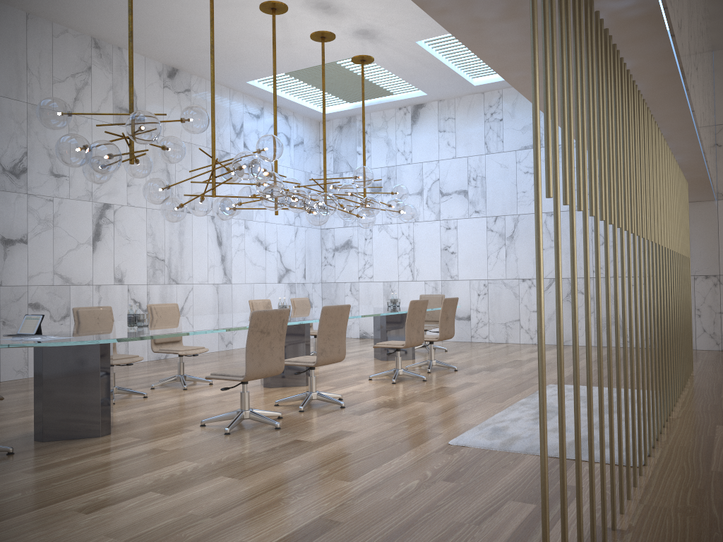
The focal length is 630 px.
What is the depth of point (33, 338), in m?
4.521
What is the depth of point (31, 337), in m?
4.580
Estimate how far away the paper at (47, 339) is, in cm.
448.1
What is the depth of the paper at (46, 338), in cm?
448.1
